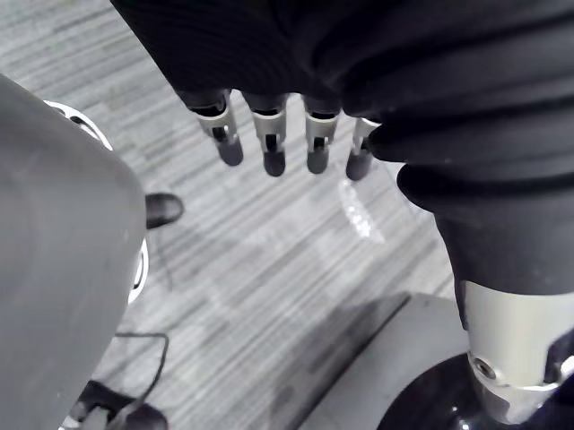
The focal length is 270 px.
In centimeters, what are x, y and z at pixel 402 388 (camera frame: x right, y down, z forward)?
(21.4, 32.7, 53.8)

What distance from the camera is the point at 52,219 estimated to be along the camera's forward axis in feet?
0.442

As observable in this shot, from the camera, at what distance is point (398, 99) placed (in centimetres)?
5.2

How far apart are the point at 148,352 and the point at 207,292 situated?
15.6 cm

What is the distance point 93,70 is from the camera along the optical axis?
53.5 cm

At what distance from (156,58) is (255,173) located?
0.567m

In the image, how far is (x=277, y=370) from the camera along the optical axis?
63.2cm

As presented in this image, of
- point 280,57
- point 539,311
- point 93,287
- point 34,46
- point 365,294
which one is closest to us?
point 539,311

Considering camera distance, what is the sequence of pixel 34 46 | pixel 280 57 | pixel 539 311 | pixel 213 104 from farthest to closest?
pixel 34 46 → pixel 213 104 → pixel 280 57 → pixel 539 311

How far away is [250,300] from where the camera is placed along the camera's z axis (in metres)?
0.619

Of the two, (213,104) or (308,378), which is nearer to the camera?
(213,104)

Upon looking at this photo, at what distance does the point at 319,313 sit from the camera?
67.8cm

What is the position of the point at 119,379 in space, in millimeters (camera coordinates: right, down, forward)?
(-335, 300, 521)

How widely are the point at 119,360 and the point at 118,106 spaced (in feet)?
1.648

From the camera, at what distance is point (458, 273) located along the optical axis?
0.062 meters

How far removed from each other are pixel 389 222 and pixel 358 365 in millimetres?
381

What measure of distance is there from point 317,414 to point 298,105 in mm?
743

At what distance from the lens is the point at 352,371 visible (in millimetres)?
658

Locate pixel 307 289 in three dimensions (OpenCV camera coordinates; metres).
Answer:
(0.032, 0.164, 0.670)

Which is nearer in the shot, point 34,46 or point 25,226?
point 25,226

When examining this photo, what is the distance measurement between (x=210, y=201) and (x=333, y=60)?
56.9 centimetres

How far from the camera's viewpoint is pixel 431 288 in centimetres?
80.4

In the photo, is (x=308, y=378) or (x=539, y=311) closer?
(x=539, y=311)
